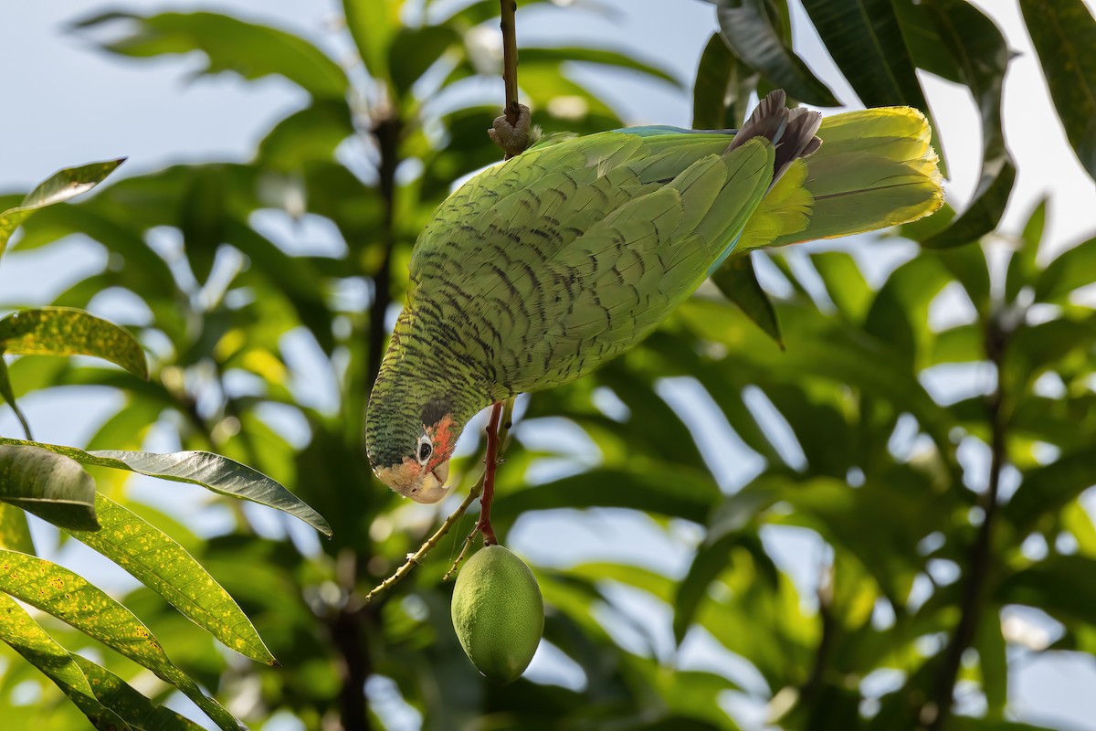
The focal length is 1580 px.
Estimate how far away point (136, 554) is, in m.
0.67
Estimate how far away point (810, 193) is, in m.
0.83
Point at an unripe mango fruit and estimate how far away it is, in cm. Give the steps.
Pixel: (498, 613)
Endpoints: (491, 545), (505, 683)
Span in the image = √((505 - 491)² + (683 - 545)²) = 139 px
Actual span ≈ 6.0 cm
Depth = focal length × actual span / span in the image = 1580 × 6.0 / 139 = 68.2 cm
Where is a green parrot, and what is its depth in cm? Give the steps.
Pixel: (612, 257)
Endpoints: (371, 397), (919, 111)
Span in the image = √((919 - 371)² + (397 - 111)²) = 618 px
Actual span ≈ 29.6 cm
Depth = focal length × actual span / span in the image = 1580 × 29.6 / 618 = 75.7 cm
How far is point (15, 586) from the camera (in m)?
0.68
